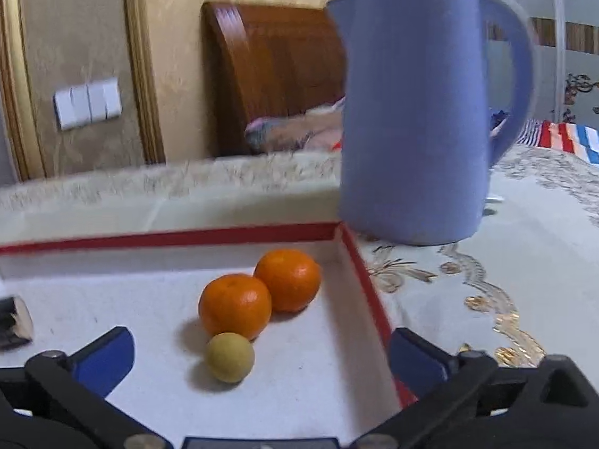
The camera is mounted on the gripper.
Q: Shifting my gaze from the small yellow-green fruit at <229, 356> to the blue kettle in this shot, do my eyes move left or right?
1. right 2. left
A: 1
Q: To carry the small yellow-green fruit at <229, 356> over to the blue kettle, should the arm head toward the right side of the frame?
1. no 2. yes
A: 2
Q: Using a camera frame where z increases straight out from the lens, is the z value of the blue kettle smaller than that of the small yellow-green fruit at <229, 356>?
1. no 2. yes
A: 1
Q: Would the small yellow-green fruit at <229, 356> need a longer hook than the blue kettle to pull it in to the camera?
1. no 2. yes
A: 1
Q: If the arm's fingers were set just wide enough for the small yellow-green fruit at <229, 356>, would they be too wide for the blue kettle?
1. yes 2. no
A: 2
